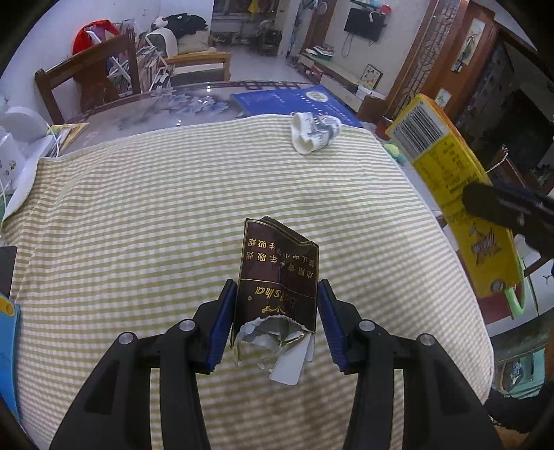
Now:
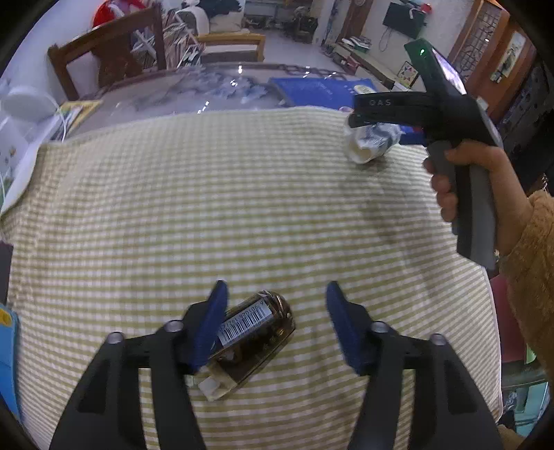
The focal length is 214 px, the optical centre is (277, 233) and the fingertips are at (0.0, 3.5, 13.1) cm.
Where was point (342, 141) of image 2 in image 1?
[290, 138]
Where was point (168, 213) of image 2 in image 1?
[154, 212]
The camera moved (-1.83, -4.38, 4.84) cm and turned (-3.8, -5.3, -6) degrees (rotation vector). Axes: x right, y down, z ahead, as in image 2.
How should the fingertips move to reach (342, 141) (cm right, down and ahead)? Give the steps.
Same point in image 1: (290, 138)
Lens distortion: too large to triangulate
Estimated depth ≈ 25.8 cm
Right of the camera ≈ 8.8 cm
Down from the camera ≈ -12.4 cm
From the fingertips = (right, down, depth) - fingertips = (8.8, -12.4, 25.8) - (0.0, 3.5, 13.1) = (8.8, -15.9, 12.7) cm
If I closed now, would that point be between the fingertips? no
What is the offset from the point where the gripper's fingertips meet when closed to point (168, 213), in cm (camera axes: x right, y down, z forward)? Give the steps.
Same point in image 1: (154, 212)
Lens distortion: too large to triangulate
Estimated depth ≈ 17.9 cm
Right of the camera ≈ -10.0 cm
Down from the camera ≈ -1.9 cm
From the fingertips = (right, down, depth) - fingertips = (-10.0, -1.9, 17.9) - (0.0, 3.5, 13.1) = (-10.0, -5.4, 4.8) cm
If I closed now, would that point be between the fingertips? no
